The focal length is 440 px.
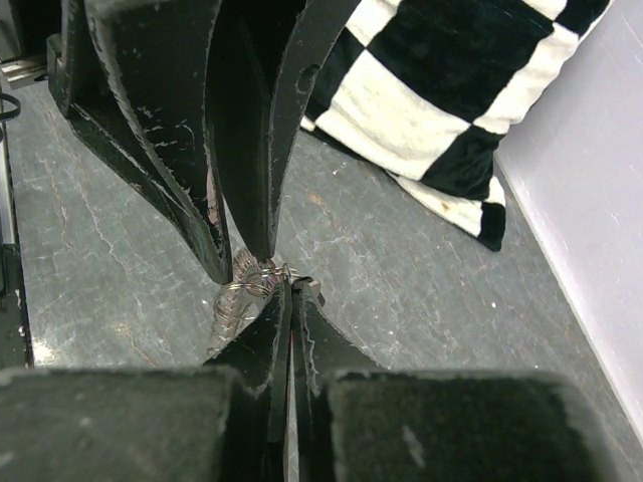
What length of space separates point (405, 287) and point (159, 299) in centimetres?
30.2

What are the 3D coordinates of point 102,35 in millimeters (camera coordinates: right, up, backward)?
(-33, 31, -64)

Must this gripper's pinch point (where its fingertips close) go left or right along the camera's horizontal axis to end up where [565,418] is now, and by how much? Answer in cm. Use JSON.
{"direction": "right", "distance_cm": 2.8}

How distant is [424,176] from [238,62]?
0.51 metres

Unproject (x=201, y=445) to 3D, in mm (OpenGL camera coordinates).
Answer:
(-9, -15, -30)

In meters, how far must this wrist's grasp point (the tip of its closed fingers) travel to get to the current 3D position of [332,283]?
0.38

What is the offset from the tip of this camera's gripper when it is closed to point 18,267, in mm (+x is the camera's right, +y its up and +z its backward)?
(-275, -8, -242)

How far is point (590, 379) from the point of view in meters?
0.63

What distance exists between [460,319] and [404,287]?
89 millimetres

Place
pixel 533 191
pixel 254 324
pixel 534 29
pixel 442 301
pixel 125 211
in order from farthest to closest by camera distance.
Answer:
pixel 533 191
pixel 442 301
pixel 534 29
pixel 125 211
pixel 254 324

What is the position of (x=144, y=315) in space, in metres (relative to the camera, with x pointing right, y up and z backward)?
(-0.176, -0.074, -0.419)

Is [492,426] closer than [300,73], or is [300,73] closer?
[492,426]

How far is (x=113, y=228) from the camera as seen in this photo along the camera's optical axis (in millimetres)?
440

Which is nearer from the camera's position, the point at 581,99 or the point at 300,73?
the point at 300,73

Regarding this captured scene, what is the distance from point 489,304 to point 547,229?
0.652 ft

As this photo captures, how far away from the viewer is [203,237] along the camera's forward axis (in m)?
0.14

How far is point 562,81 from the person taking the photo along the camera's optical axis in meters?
0.68

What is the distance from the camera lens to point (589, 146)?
655 millimetres

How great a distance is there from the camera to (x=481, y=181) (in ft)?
2.11

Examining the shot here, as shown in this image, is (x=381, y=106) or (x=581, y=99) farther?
(x=581, y=99)

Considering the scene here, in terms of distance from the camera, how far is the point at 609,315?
66.4 cm

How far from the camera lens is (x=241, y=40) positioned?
11.0 centimetres

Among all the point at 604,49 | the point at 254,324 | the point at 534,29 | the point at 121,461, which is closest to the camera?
the point at 121,461

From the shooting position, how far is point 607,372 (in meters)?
0.65

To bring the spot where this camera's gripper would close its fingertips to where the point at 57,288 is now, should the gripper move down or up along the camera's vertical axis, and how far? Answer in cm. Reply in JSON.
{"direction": "down", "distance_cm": 2.8}

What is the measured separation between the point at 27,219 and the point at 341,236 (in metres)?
0.35

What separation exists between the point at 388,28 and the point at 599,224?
0.43 metres
